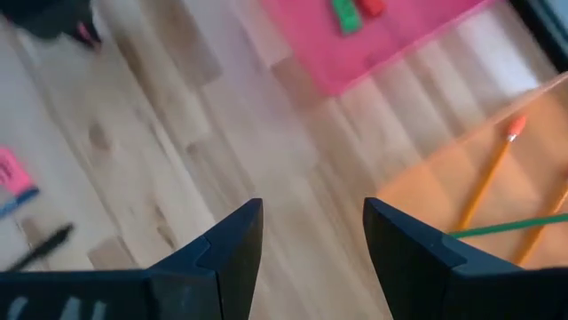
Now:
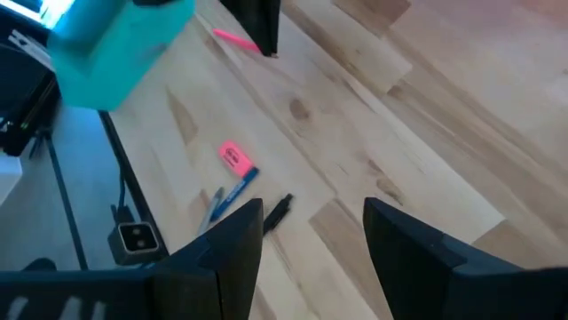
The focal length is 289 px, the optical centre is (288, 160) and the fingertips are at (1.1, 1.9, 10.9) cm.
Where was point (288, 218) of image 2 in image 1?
[64, 247]
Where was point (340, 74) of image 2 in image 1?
[148, 115]
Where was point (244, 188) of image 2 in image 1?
[15, 208]
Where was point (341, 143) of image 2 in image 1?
[134, 183]
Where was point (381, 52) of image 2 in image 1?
[189, 106]
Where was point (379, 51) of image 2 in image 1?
[188, 105]
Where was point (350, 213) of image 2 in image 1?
[129, 253]
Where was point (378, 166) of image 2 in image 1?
[162, 213]
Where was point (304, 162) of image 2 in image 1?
[94, 194]
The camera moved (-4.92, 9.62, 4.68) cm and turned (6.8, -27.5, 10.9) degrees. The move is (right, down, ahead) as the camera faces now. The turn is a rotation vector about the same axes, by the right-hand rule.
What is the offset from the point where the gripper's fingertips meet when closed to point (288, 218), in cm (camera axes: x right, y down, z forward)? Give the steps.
In image 1: (64, 247)
Lens distortion: small
Corrected for the turn = (64, 247) rotated by (-6.8, 27.5, -10.9) degrees = (249, 289)
Shift in y = 289 - 218 = 71 px
Pixels from centre = 289 - 160 = 129 px
Depth = (focal length * move down - pixels from centre * move ahead) / shift = (289 * 9.62 - 129 * 4.68) / 71 = (2780.18 - 603.72) / 71 = 2176.46 / 71 = 30.7 cm
Right of the camera = (x - centre x) * depth / focal length = (288 - 288) * 30.7 / 289 = 0.0 cm
Down from the camera = (y - centre y) * depth / focal length = (218 - 160) * 30.7 / 289 = 6.2 cm
From the fingertips = (right, down, depth) - fingertips = (0.0, 6.2, 30.7) - (1.1, 1.9, 10.9) = (-1.1, 4.3, 19.8) cm
Is that point where the fingertips would close? no
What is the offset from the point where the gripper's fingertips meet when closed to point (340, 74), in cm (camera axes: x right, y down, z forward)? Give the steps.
In image 1: (148, 115)
Lens distortion: small
Corrected for the turn = (148, 115) rotated by (-6.8, 27.5, -10.9) degrees = (294, 165)
Shift in y = 165 - 74 = 91 px
Pixels from centre = 165 - 160 = 5 px
Depth = (focal length * move down - pixels from centre * move ahead) / shift = (289 * 9.62 - 5 * 4.68) / 91 = (2780.18 - 23.4) / 91 = 2756.78 / 91 = 30.3 cm
Right of the camera = (x - centre x) * depth / focal length = (340 - 288) * 30.3 / 289 = 5.5 cm
Down from the camera = (y - centre y) * depth / focal length = (74 - 160) * 30.3 / 289 = -9.0 cm
From the fingertips = (right, down, depth) - fingertips = (5.5, -9.0, 30.3) - (1.1, 1.9, 10.9) = (4.4, -10.9, 19.4) cm
Is that point where the fingertips would close? no
